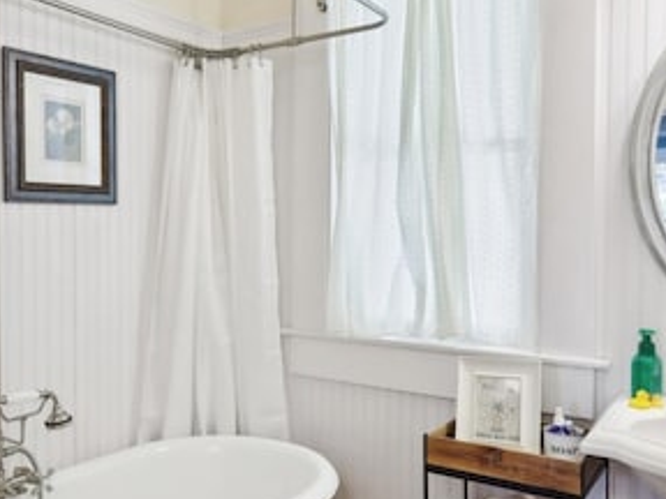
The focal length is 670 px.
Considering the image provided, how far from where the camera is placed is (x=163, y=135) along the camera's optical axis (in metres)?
2.44

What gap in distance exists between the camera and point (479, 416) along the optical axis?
1906 millimetres

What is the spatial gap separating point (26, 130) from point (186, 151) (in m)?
0.56

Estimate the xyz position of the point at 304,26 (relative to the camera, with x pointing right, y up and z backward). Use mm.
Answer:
(-108, 824, -2442)

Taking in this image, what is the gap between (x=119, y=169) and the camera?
2.30 metres

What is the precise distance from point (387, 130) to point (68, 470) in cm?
146

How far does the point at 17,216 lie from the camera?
1984mm

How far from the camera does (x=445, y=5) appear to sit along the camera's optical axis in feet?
6.90

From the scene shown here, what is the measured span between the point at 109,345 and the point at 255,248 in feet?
1.97

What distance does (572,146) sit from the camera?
1951 mm

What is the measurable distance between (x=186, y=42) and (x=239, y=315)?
1047 millimetres

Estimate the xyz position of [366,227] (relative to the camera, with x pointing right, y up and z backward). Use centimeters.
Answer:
(11, 8, -232)

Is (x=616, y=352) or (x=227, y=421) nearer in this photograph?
(x=616, y=352)

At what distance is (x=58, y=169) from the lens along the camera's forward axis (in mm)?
2097

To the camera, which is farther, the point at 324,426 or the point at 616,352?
the point at 324,426

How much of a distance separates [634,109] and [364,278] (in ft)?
3.24

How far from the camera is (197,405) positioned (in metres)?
2.42

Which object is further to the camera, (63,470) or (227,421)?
(227,421)

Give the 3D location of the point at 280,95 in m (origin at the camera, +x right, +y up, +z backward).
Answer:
(-0.20, 0.59, -2.55)

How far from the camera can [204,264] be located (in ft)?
7.89

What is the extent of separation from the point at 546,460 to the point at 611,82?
1063 millimetres
